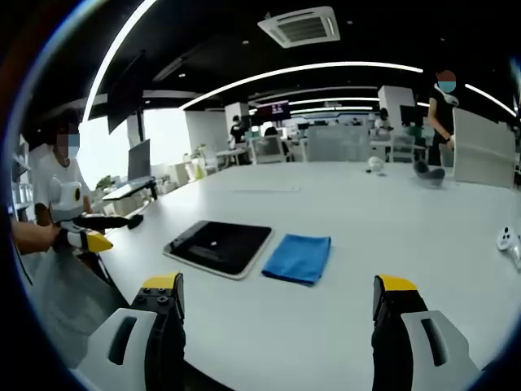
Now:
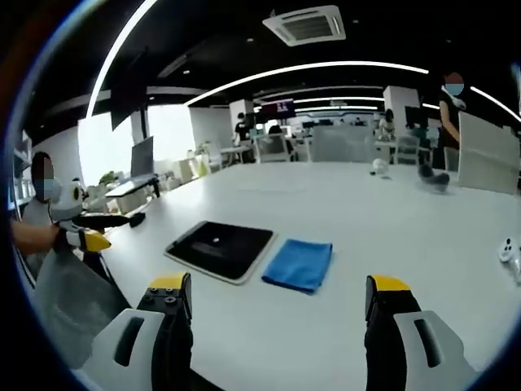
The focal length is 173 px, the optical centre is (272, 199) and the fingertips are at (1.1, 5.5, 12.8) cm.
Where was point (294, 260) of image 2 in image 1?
[293, 254]
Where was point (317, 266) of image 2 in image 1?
[316, 259]
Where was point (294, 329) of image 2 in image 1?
[295, 322]
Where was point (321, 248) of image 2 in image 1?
[319, 241]
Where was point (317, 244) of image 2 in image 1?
[316, 238]
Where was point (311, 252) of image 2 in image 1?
[310, 246]
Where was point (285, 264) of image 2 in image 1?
[284, 258]
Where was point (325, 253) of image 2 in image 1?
[323, 247]
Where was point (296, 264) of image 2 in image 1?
[296, 258]
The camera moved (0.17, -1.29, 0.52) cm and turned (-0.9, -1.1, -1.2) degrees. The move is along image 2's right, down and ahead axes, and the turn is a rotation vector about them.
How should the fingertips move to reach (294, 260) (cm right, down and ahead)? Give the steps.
Same point in image 1: (293, 254)
Lens distortion: small
Corrected for the turn = (293, 254) rotated by (0.9, 1.1, 1.2) degrees = (295, 252)
Disparity in y = 252 - 260 = -8 px, too small to triangulate
Depth ≈ 28.2 cm
Right of the camera ≈ 3.7 cm
Down from the camera ≈ 10.5 cm
Offset = (right, down, depth) - fingertips = (3.7, 10.5, 28.2) - (1.1, 5.5, 12.8) = (2.6, 5.0, 15.4) cm
Between the fingers? no
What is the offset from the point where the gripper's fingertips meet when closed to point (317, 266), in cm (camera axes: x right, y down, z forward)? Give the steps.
Same point in image 1: (316, 259)
Lens distortion: small
Corrected for the turn = (316, 259) rotated by (0.9, 1.1, 1.2) degrees = (318, 257)
Disparity in y = 257 - 266 = -9 px, too small to triangulate
Depth ≈ 26.0 cm
Right of the camera ≈ 7.3 cm
Down from the camera ≈ 10.9 cm
Offset = (right, down, depth) - fingertips = (7.3, 10.9, 26.0) - (1.1, 5.5, 12.8) = (6.2, 5.4, 13.2) cm
Between the fingers? no
